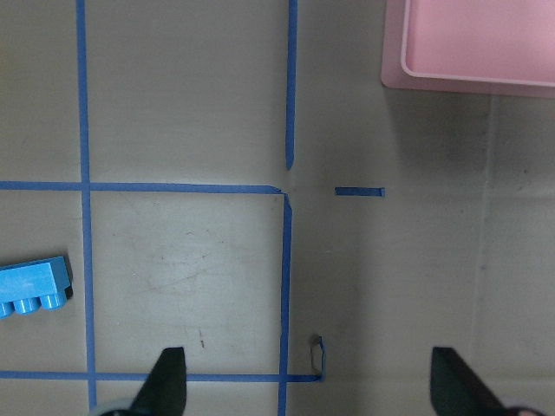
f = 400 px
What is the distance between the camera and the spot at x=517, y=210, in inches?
Approx. 19 in.

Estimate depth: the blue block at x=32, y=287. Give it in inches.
Approx. 18 in.

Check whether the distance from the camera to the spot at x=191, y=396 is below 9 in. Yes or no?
No.

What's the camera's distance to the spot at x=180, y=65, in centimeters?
Approx. 46 cm.

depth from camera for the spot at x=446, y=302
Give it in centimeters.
Approx. 50 cm.

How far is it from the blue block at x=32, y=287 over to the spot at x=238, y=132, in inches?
Approx. 12 in.

